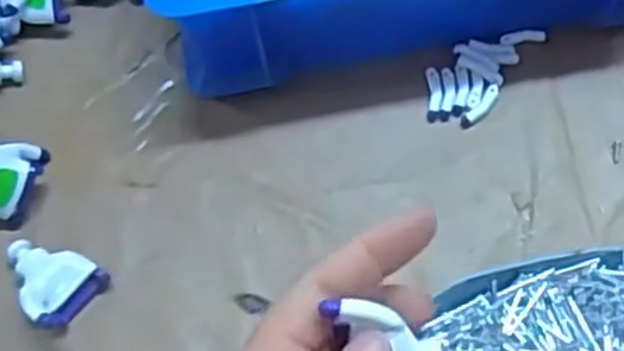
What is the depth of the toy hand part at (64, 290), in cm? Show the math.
Endpoints: (14, 274), (108, 274)
Actual size: about 3.8 cm
Apparent size = 108 - 14 = 94 px
Focal length: about 840 px
Distance = focal length * actual size / apparent size = 840 * 3.8 / 94 = 34.0 cm
